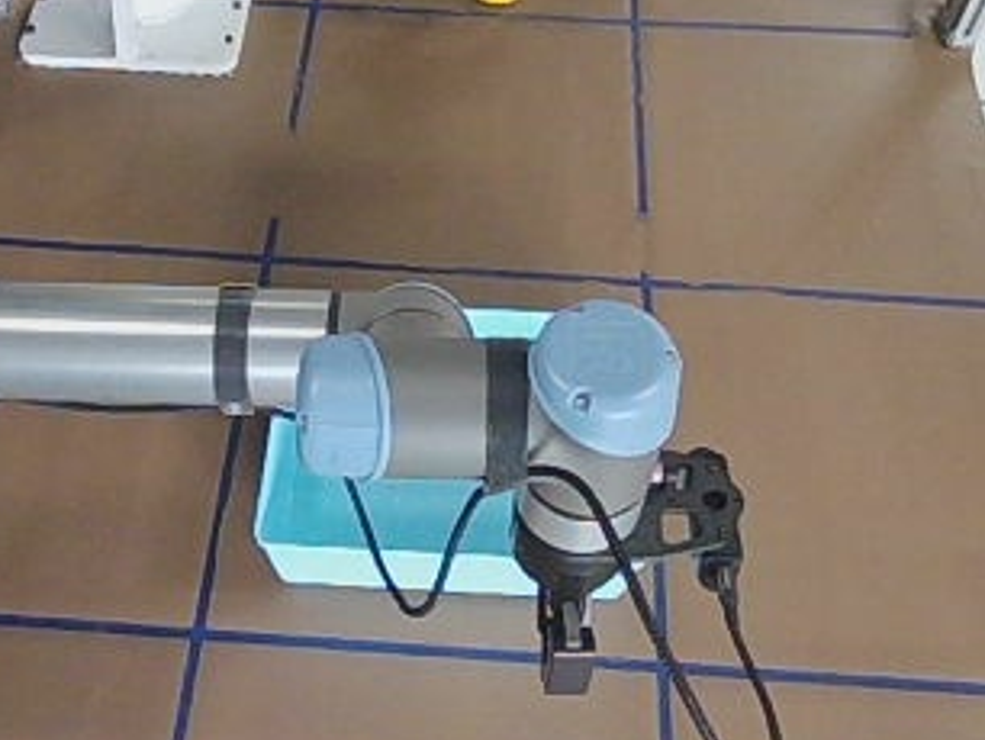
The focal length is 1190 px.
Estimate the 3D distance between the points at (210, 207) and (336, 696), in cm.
55.1
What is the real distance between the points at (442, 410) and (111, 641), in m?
0.561
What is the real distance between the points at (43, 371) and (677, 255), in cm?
73.6
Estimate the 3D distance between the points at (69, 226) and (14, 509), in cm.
32.9
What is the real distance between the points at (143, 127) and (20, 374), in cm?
68.2
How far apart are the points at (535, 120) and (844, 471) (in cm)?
51.9
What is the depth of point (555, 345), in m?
0.585
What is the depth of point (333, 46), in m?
1.442
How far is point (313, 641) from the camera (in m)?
1.019
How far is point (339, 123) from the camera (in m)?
1.364
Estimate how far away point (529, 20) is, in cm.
146.7
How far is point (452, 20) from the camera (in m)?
1.459
